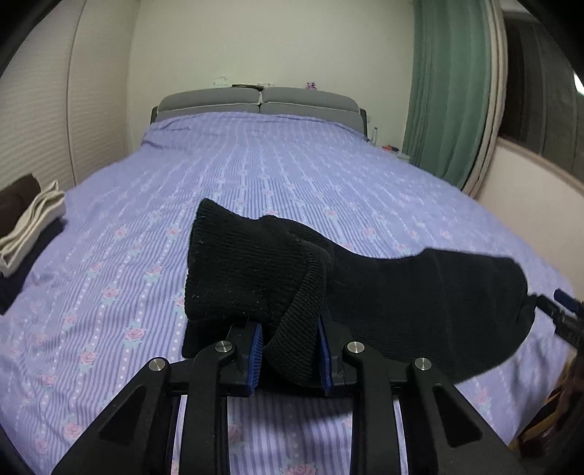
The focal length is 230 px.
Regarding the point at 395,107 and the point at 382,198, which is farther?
the point at 395,107

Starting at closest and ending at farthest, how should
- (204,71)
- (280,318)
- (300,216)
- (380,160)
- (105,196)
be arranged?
(280,318) → (300,216) → (105,196) → (380,160) → (204,71)

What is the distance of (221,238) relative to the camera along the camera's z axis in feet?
0.34

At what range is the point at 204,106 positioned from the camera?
4.863 feet

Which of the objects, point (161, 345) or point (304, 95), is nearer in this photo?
point (161, 345)

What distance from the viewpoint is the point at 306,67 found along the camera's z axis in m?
1.65

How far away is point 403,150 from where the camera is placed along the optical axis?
6.996 feet

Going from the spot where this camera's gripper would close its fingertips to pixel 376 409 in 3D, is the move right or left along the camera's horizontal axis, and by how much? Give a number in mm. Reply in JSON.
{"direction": "right", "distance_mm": 25}

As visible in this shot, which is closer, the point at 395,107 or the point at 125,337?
the point at 125,337

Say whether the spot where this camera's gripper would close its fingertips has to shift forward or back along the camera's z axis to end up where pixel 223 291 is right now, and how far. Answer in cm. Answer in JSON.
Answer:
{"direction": "back", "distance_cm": 3.3}

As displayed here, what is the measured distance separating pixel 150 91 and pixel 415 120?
2723 millimetres

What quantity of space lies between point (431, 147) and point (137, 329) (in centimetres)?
234.1

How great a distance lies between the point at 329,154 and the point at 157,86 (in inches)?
78.78

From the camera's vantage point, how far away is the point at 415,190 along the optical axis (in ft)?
1.97

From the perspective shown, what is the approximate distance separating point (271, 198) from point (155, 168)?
0.48 metres

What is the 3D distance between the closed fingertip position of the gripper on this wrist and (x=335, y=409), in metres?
0.11

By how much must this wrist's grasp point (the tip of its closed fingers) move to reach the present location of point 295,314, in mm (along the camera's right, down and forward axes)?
(3, -7, -37)

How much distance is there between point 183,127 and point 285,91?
975 mm

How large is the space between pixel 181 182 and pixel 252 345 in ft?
1.72

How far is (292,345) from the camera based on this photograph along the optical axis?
0.295 ft

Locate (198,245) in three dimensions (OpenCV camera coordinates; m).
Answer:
(-0.043, -0.001, 0.101)

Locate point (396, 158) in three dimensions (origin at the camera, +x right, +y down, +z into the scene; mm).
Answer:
(644, -535, 1153)

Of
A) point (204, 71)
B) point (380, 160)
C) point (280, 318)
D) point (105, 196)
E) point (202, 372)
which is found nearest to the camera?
point (202, 372)

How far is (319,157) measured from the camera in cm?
76.4

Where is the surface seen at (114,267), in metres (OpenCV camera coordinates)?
(-0.243, 0.026, 0.244)

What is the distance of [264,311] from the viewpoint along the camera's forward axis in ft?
0.31

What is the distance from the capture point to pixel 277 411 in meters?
0.15
